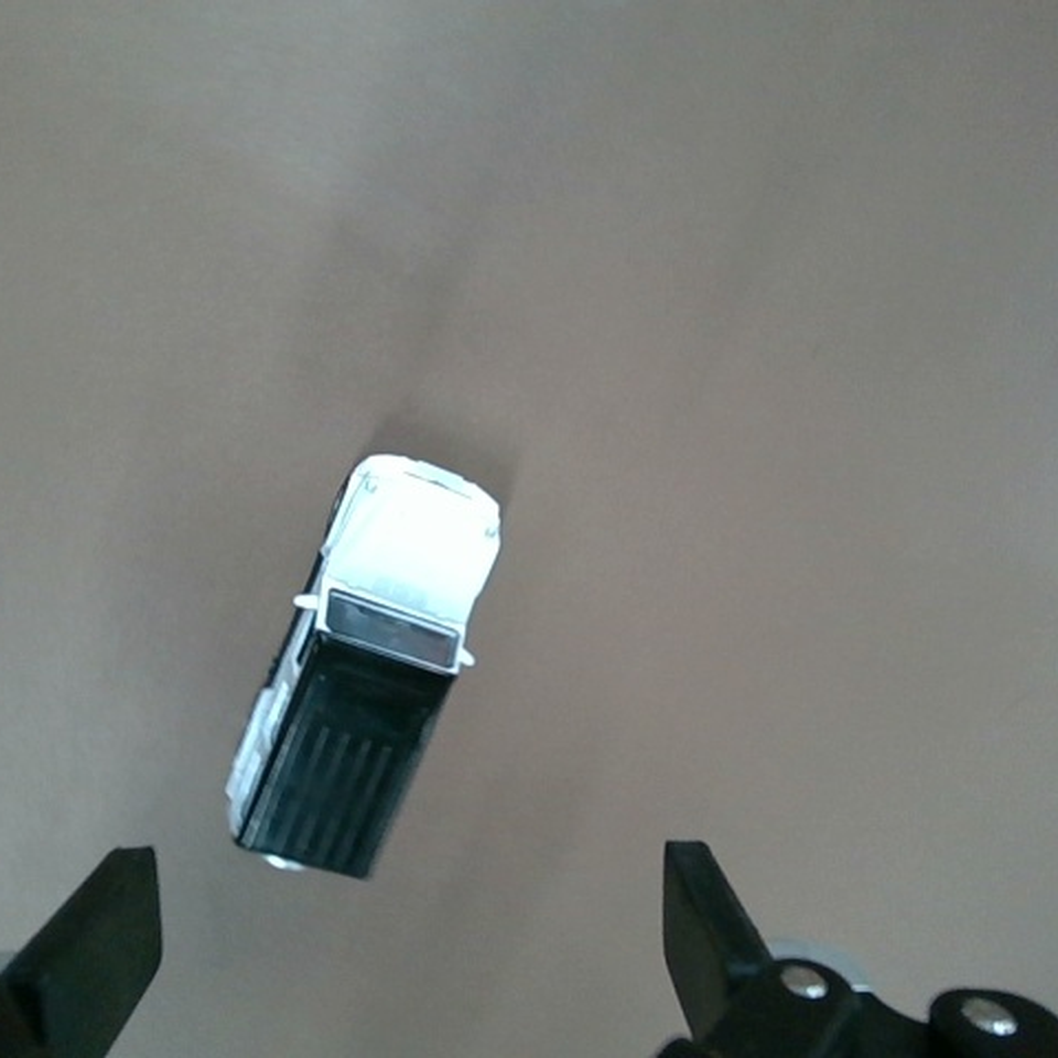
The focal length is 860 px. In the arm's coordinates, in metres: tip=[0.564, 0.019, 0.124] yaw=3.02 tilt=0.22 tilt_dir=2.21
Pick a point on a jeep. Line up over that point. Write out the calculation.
Jeep: at (364, 673)
Spot straight below the gripper: (386, 676)
Gap right in the image: about -0.006 m
Gap up in the image: about 0.002 m
Image right, in the arm's axes = (cos(yaw), sin(yaw)) = (cos(3.02), sin(3.02)) = (-0.993, 0.121)
Image up, in the arm's axes = (-sin(yaw), cos(yaw)) = (-0.121, -0.993)
Move = gap right * image right + gap up * image up = -0.006 * (-0.993, 0.121) + 0.002 * (-0.121, -0.993) = (0.006, -0.003) m
Target = tip + move = (0.564, 0.019) + (0.006, -0.003) = (0.570, 0.016) m
Distance to move = sqrt(0.006^2 + (-0.003)^2) = 0.007 m
Lined up before moving (within 0.02 m)? 0.007 < 0.02, so yes
